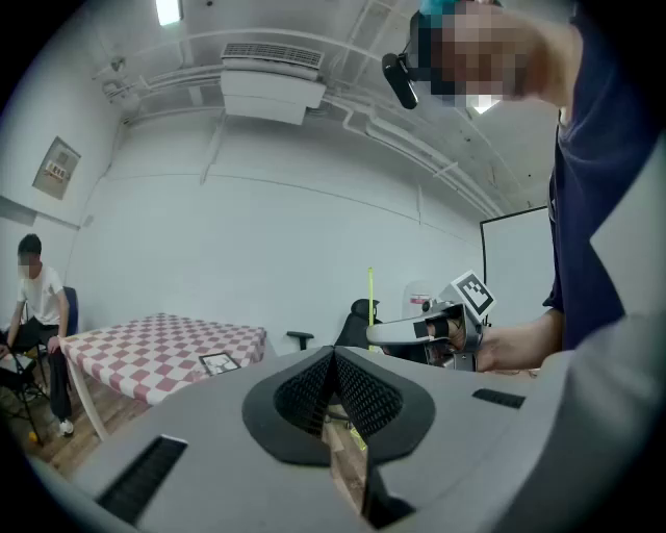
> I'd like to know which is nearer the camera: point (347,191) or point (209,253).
point (209,253)
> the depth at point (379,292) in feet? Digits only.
5.3
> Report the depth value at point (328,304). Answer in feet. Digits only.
4.8
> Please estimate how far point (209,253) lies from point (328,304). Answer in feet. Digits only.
3.9
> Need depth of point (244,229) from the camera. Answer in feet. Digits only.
4.2
